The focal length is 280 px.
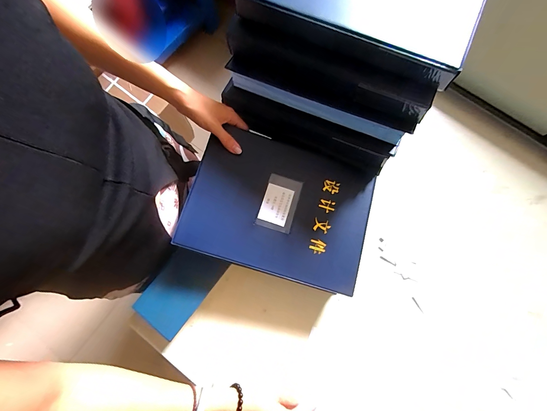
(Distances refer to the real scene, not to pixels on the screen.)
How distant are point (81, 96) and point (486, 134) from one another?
72.5 cm

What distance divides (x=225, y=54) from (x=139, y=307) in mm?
1484

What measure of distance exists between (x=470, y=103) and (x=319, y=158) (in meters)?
0.380

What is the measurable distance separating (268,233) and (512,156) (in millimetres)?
553

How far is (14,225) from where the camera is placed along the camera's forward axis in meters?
0.202

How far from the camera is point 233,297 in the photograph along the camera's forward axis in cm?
52.7

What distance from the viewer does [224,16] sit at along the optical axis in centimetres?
148.5

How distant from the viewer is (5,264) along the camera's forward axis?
20.3cm

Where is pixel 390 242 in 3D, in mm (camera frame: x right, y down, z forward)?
(232, 74, 557)

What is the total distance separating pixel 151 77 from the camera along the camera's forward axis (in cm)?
42.8

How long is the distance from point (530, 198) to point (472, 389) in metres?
0.393

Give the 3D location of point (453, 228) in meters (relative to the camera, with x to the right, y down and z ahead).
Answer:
(0.366, 0.046, 0.571)

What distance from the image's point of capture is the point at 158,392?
39.0cm

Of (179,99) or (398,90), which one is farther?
(179,99)

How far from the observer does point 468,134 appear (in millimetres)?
605

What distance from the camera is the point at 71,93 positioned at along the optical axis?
0.743ft

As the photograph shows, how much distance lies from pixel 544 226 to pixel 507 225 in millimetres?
73

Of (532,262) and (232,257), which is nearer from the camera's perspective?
(232,257)

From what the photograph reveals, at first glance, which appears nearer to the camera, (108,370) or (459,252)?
(108,370)

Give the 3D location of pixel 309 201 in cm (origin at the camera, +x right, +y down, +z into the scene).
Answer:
(6.4, -0.8, 50.0)

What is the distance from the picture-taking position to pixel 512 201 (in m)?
0.583

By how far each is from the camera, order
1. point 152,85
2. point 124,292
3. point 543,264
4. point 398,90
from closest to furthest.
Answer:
point 398,90
point 152,85
point 124,292
point 543,264

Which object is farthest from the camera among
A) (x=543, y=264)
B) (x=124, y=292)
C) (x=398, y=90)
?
(x=543, y=264)
